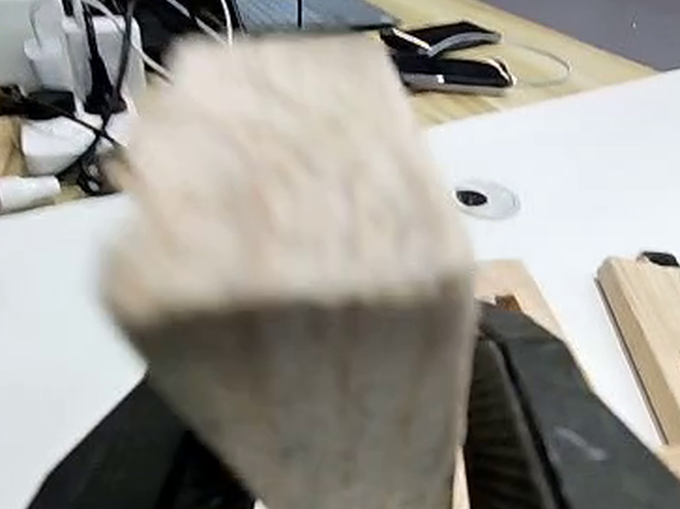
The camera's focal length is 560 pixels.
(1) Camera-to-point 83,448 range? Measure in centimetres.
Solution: 6.5 cm
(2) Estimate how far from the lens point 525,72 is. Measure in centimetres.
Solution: 78.8 cm
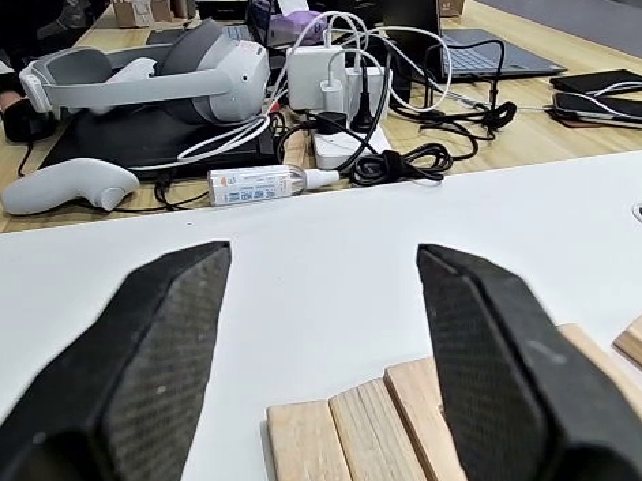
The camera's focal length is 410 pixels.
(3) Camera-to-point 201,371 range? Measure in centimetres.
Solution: 8.1 cm
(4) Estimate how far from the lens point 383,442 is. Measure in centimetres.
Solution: 21.9 cm
